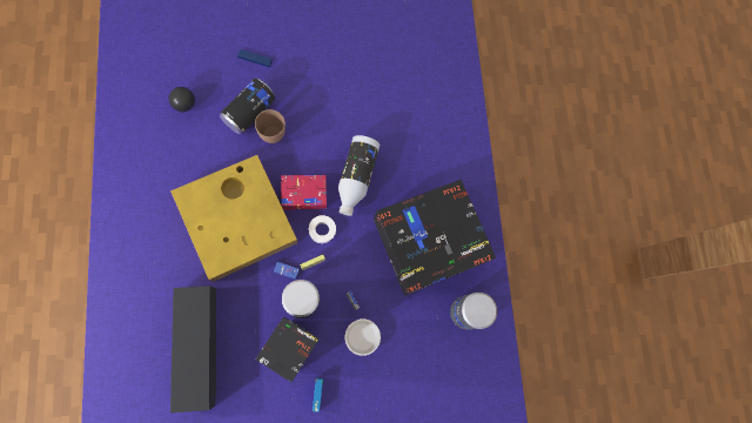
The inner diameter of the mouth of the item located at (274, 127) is 6.3 centimetres.
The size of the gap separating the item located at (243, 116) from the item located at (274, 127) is 1.2 centimetres.
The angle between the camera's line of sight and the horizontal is 76°.
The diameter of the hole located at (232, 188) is 5.0 centimetres.
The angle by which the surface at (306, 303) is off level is 0°.
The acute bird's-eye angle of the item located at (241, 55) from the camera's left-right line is 16°.
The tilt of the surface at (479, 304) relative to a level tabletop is 0°.
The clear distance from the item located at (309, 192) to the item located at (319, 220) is 2.0 centimetres.
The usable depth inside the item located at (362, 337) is 2.2 centimetres.
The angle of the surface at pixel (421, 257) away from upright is 90°.
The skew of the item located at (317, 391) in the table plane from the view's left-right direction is 85°.
